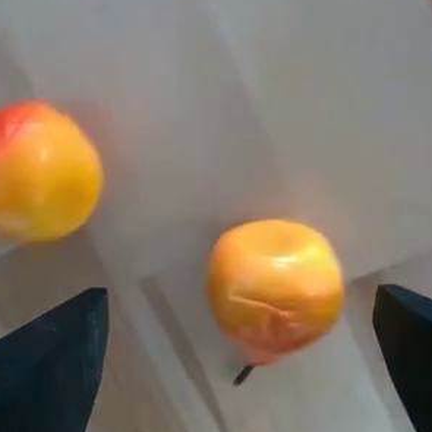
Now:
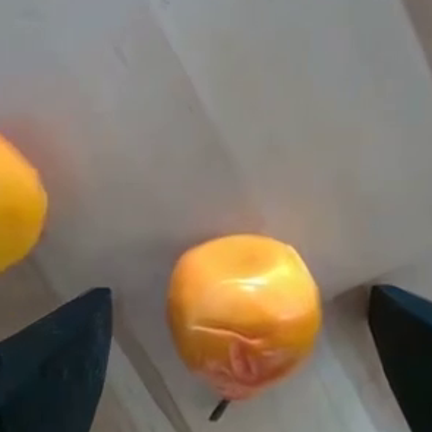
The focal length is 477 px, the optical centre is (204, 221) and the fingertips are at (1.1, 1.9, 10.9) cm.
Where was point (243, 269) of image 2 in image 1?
[277, 250]
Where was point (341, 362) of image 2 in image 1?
[356, 338]
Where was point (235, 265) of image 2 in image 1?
[269, 246]
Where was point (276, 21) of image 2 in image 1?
[319, 23]
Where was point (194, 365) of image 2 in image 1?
[228, 331]
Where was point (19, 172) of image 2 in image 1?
[85, 150]
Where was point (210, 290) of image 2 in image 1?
[247, 266]
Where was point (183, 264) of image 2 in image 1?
[224, 242]
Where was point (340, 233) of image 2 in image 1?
[363, 222]
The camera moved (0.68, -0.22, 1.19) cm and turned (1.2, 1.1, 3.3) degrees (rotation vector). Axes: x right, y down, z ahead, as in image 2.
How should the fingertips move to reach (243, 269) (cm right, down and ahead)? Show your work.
Same point in image 1: (277, 250)
Lens distortion: small
With the camera's turn undone = (277, 250) rotated by (-1.2, -1.1, -3.3) degrees = (270, 256)
Disparity in x = 270 - 243 = 27 px
Pixels from centre = 270 - 204 = 66 px
Depth = (focal length · move right - pixels from centre · move ahead) / disparity = (477 · 0.68 - 66 · 1.19) / 27 = (324.36 - 78.54) / 27 = 245.82 / 27 = 9.1 cm
Right of the camera = (x - centre x) · depth / focal length = (243 - 204) · 9.1 / 477 = 0.7 cm
Down from the camera = (y - centre y) · depth / focal length = (269 - 221) · 9.1 / 477 = 0.9 cm
From the fingertips = (right, down, depth) - fingertips = (0.7, 0.9, 9.1) - (1.1, 1.9, 10.9) = (-0.4, -1.0, -1.8) cm
Between the fingers? maybe
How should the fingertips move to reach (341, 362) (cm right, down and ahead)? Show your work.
Same point in image 1: (356, 338)
Lens distortion: small
With the camera's turn undone = (356, 338) rotated by (-1.2, -1.1, -3.3) degrees = (353, 339)
Disparity in y = 339 - 362 = -23 px
Pixels from centre = 339 - 221 = 118 px
Depth = (focal length · move down - pixels from centre · move ahead) / disparity = (477 · (-0.22) - 118 · 1.19) / (-23) = (-104.94 - 140.42) / (-23) = -245.36 / (-23) = 10.7 cm
Right of the camera = (x - centre x) · depth / focal length = (341 - 204) · 10.7 / 477 = 3.1 cm
Down from the camera = (y - centre y) · depth / focal length = (362 - 221) · 10.7 / 477 = 3.2 cm
From the fingertips = (right, down, depth) - fingertips = (3.1, 3.2, 10.7) - (1.1, 1.9, 10.9) = (2.0, 1.3, -0.2) cm
Between the fingers? maybe
